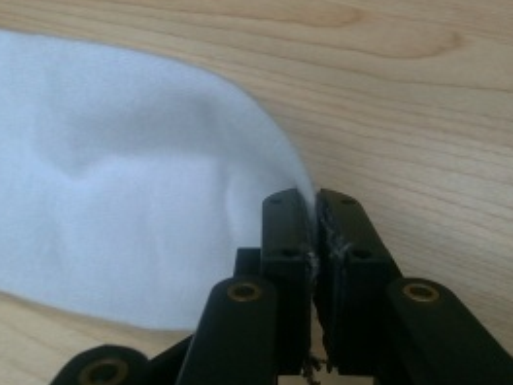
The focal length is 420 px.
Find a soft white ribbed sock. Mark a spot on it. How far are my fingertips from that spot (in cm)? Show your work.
Where the fingertips would meet: at (298, 240), depth ≈ 11.2 cm
Soft white ribbed sock: at (70, 166), depth ≈ 12.4 cm
Forward = object depth − fingertip depth = 12.4 − 11.2 = 1.2 cm
Right of the fingertips ≈ -6.6 cm
Down from the fingertips ≈ -2.1 cm
Distance = √(forward² + right² + down²) = √(1.2² + (-6.6)² + (-2.1)²) = 7.0 cm
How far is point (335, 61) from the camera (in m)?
0.14
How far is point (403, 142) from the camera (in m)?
0.13
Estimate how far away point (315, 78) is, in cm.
13.9
